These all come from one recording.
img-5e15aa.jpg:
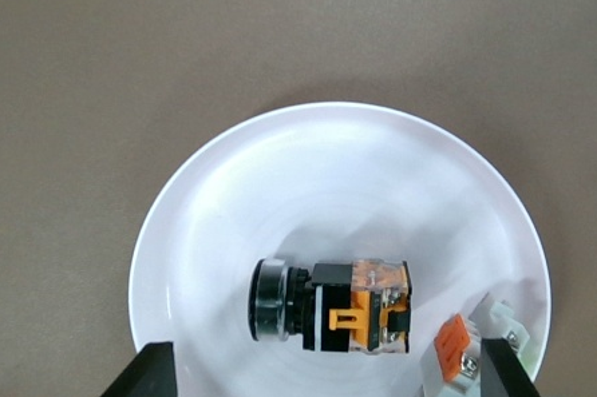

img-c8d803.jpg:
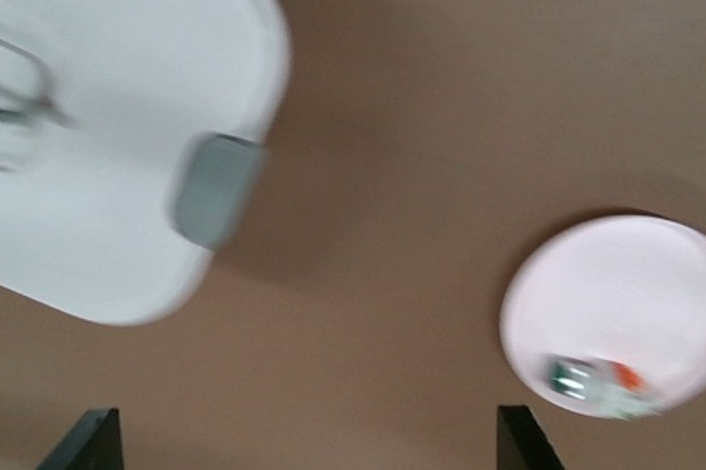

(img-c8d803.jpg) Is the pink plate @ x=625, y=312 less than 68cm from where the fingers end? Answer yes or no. Yes.
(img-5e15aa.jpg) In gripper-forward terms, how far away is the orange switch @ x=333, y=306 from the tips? 4.5cm.
